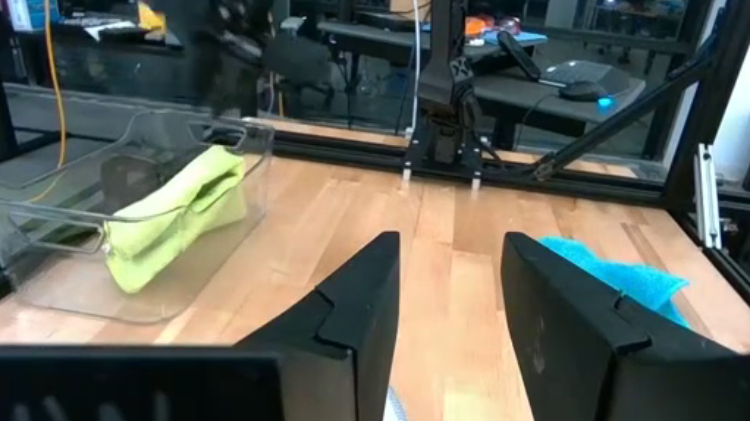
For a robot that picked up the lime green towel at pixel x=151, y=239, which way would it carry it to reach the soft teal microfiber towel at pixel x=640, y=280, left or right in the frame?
right

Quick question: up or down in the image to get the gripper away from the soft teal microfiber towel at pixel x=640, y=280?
up

